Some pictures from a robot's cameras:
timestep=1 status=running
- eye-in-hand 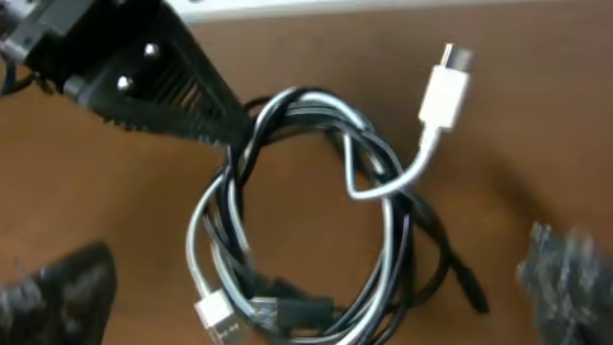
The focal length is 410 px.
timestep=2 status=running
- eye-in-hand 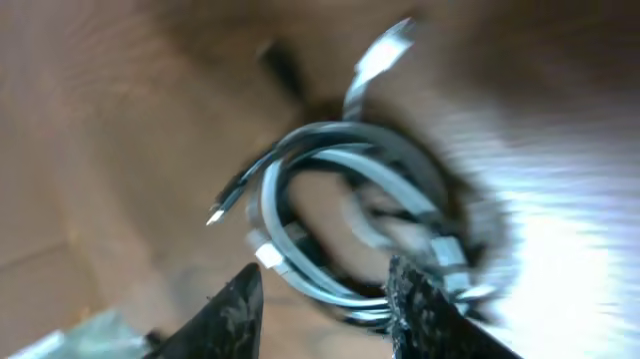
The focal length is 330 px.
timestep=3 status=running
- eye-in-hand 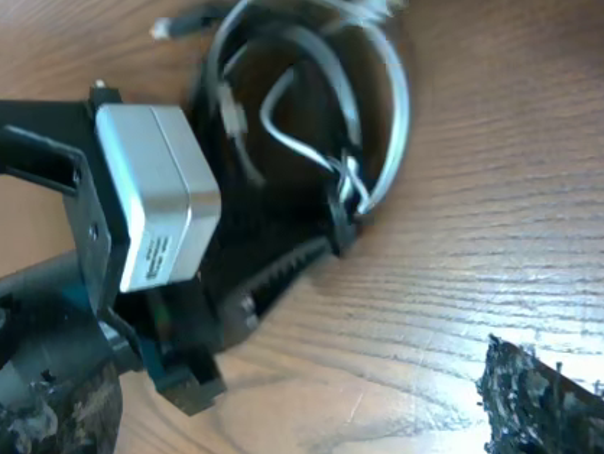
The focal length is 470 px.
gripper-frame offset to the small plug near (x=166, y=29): left: 8.0 centimetres; up: 6.3 centimetres; forward: 25.2 centimetres
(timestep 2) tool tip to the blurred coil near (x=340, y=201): 9.1 centimetres
